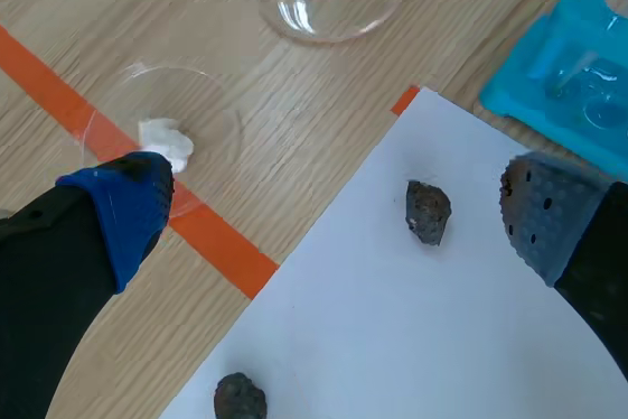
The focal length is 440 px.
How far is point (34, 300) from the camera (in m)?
0.073
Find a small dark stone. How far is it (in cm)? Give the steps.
Pixel: (425, 212)
Endpoints: (417, 238), (433, 186)
Apparent span = √((433 − 417)² + (238 − 186)²) = 54 px
Actual span ≈ 2.4 cm
Distance from the camera = focal length × actual span / apparent span = 440 × 2.4 / 54 = 19.6 cm
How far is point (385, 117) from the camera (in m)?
0.227
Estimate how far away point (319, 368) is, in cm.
19.3
